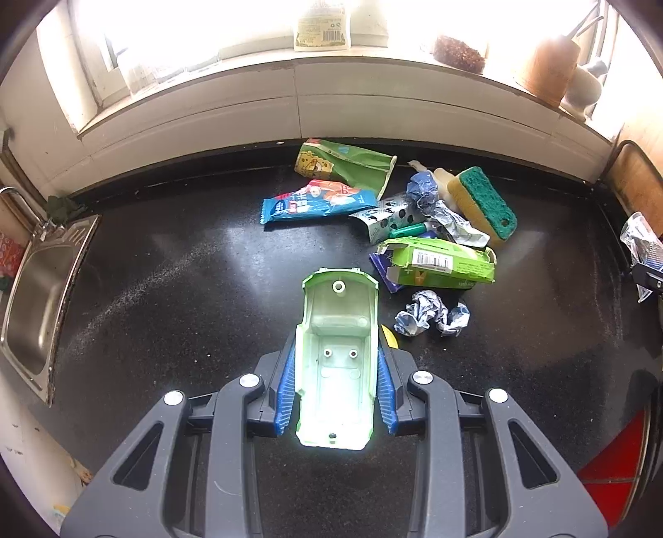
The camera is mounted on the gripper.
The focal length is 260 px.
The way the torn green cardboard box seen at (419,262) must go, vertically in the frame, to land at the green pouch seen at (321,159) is up.
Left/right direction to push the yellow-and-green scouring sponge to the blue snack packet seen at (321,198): left.
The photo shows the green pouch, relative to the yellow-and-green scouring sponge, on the left.
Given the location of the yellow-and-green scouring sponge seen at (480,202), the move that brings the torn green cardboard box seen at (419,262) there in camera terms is 9.2cm to the right, 7.1cm up and 2.9cm forward.
